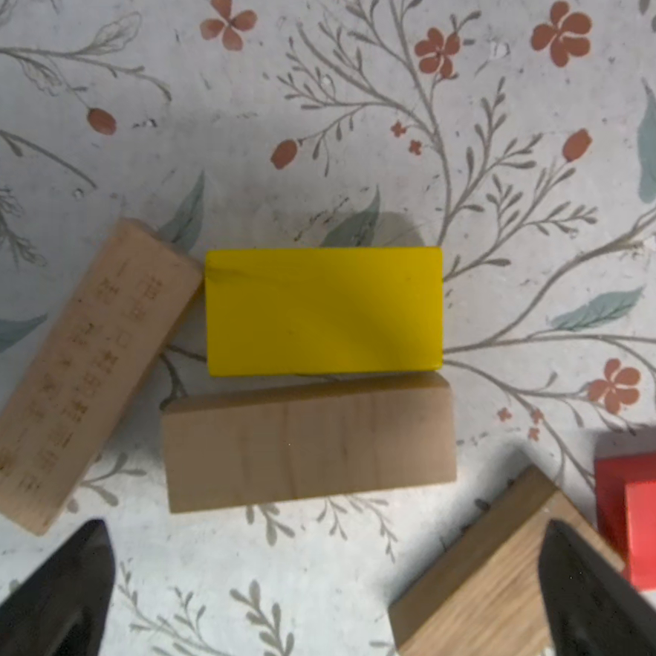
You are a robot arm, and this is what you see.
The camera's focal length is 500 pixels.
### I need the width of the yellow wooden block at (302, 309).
2.9 centimetres, roughly.

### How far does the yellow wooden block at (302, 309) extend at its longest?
That's around 5.9 centimetres.

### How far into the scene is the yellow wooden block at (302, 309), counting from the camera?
I'd say 12.4 centimetres.

